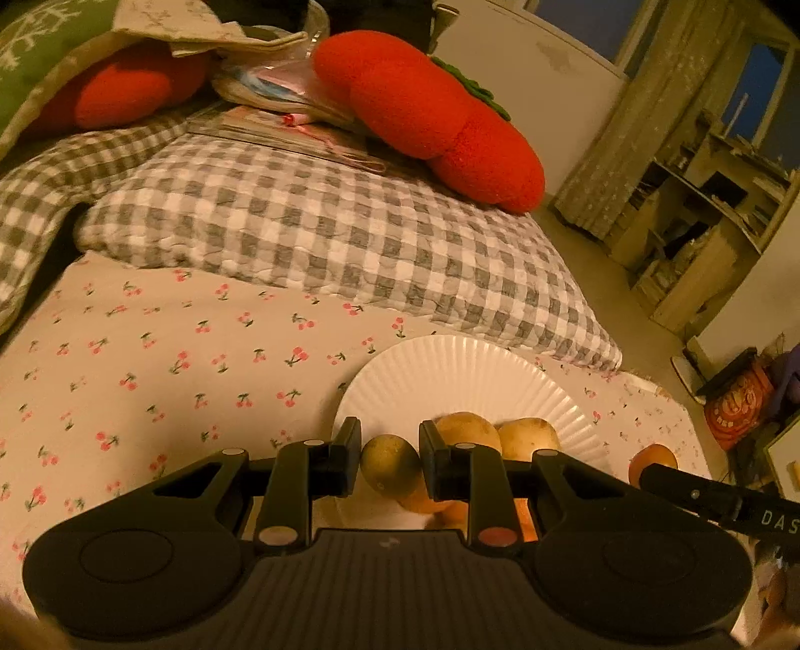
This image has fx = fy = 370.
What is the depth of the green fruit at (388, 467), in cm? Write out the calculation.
Real size ≈ 2.3 cm
Edge pixels: (370, 486), (411, 445)
Apparent size = sqrt((411 - 370)^2 + (486 - 445)^2) = 58 px
Depth = focal length * real size / apparent size = 370 * 2.3 / 58 = 14.7 cm
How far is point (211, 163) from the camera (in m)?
0.30
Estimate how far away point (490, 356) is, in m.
0.28
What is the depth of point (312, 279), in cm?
31.4
